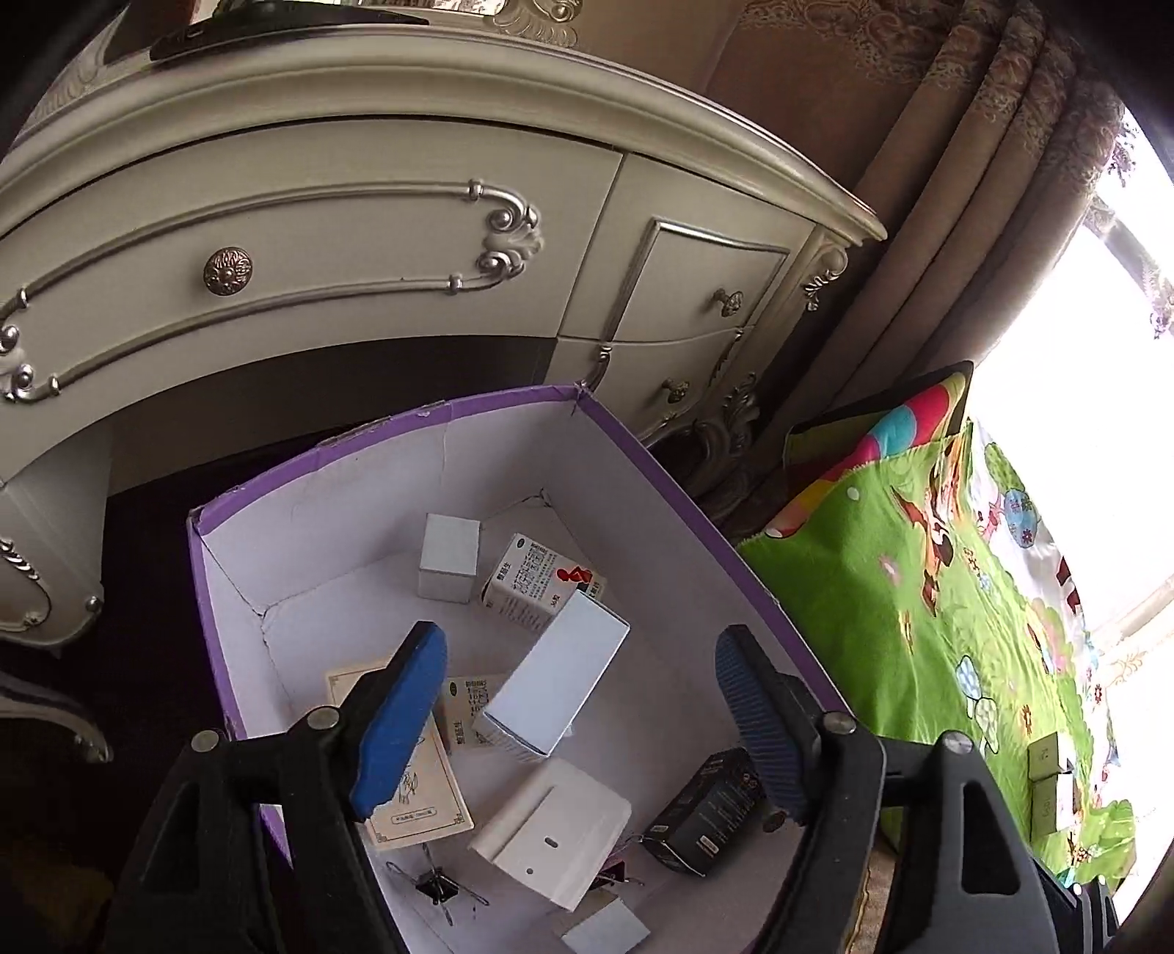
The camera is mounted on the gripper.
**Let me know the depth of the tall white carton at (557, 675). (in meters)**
Somewhere near 0.202 m.

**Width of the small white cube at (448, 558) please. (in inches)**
Somewhere near 1.3 in.

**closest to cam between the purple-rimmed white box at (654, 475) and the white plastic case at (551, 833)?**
The white plastic case, by the look of it.

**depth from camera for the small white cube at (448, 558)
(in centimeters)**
I'd estimate 25.7 cm.

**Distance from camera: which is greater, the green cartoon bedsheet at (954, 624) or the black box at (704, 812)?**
The green cartoon bedsheet is further away.

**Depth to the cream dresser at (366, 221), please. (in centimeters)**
18.7 cm or so.

